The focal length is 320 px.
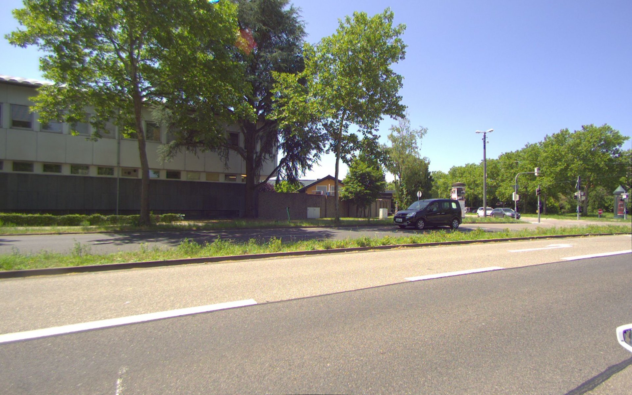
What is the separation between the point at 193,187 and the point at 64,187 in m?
8.38

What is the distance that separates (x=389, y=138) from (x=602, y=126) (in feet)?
138

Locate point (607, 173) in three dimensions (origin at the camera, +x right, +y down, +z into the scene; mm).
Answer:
(49638, -4347, 55606)

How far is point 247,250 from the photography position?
8840 mm

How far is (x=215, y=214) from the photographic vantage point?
27.2 m

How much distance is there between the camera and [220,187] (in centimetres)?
2741

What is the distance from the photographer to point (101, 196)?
23261mm

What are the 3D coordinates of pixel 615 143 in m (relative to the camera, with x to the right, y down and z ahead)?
(53.38, -9.82, 58.29)

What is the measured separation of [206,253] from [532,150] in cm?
7885

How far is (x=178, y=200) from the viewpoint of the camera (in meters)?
25.8

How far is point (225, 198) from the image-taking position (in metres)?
27.6

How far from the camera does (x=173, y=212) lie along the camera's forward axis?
25.7 metres

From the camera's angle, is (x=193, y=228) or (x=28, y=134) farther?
(x=28, y=134)

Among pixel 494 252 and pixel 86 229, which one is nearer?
pixel 494 252

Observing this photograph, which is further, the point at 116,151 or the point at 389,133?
the point at 389,133

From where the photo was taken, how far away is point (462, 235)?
42.0ft

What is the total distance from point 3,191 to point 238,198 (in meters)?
15.2

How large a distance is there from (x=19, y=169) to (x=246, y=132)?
14.7 meters

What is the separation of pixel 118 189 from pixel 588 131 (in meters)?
71.9

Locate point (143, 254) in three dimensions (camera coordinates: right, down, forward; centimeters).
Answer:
(-411, 125, 763)

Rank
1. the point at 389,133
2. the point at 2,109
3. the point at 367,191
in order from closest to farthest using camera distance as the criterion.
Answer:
the point at 2,109 < the point at 367,191 < the point at 389,133

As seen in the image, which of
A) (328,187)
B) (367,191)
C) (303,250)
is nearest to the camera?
(303,250)

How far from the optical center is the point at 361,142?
21.3 meters
